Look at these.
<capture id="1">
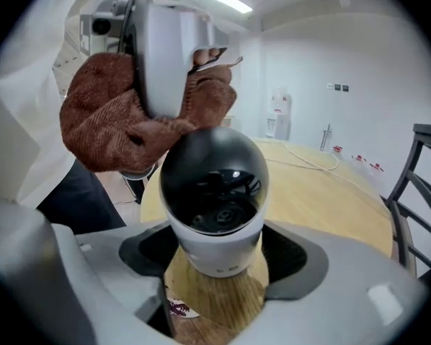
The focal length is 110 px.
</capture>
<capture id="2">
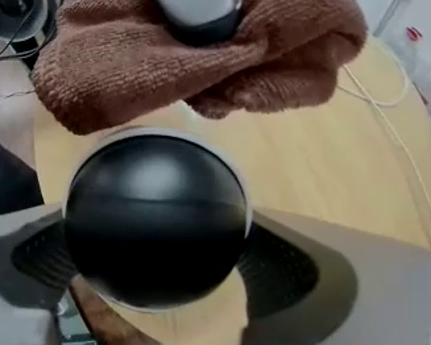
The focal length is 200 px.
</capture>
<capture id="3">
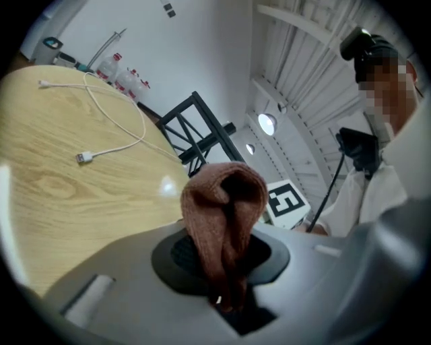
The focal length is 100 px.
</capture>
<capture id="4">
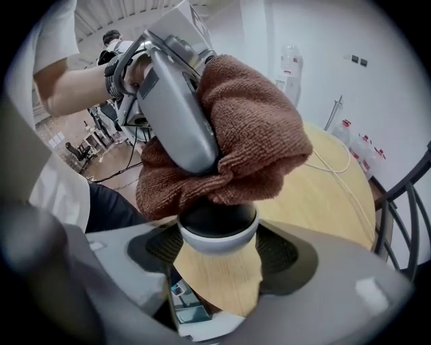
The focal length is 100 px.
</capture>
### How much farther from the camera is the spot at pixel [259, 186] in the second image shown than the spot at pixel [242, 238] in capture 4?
0.13 m

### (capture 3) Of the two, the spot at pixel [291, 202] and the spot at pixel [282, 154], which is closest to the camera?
the spot at pixel [291, 202]

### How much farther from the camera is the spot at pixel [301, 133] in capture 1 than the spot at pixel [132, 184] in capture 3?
1.19 m

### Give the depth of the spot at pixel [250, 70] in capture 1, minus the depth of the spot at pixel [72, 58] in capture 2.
1.47 m

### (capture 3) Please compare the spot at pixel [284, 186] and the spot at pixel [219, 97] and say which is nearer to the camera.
the spot at pixel [284, 186]

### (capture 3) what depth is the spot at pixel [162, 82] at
approximately 1.27 m

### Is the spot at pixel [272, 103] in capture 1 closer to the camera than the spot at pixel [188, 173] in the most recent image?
no

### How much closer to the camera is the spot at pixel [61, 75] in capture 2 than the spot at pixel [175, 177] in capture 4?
0.03 m

